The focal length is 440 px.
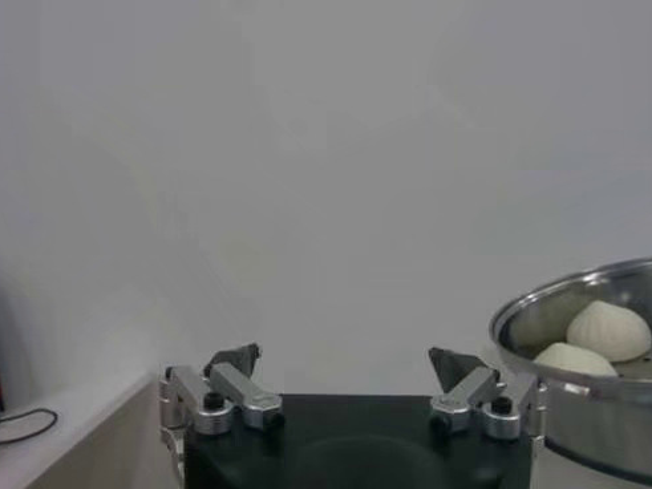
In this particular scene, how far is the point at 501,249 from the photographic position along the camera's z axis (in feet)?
2.111

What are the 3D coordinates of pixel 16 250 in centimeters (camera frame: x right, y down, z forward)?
(-53.9, 1.0, 75.7)

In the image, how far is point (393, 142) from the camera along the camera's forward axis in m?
0.649

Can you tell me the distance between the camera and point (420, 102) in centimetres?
63.6

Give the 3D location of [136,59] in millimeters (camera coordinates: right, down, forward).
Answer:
(-302, -294, 693)

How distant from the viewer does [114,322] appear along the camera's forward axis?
0.747 metres

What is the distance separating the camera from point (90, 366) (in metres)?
0.762

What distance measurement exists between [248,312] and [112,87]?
0.426m

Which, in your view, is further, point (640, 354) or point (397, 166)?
point (397, 166)

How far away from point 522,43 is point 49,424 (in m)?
0.841

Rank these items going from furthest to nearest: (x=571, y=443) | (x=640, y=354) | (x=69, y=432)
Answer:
1. (x=69, y=432)
2. (x=640, y=354)
3. (x=571, y=443)

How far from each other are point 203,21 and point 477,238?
531mm

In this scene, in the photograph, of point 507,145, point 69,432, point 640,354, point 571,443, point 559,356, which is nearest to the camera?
point 571,443

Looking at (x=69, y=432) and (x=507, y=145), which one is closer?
(x=69, y=432)

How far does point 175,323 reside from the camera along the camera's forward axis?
2.404 feet

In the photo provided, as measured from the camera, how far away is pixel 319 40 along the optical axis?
648 mm

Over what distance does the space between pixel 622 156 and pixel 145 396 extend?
83.6 cm

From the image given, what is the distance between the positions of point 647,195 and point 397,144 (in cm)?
35.5

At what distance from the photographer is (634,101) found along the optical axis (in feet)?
1.933

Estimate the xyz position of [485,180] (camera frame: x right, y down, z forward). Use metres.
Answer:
(0.232, -0.094, 0.634)

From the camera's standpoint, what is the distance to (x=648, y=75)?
582 millimetres

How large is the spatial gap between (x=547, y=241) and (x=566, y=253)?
32 mm

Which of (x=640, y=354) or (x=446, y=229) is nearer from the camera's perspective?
(x=640, y=354)
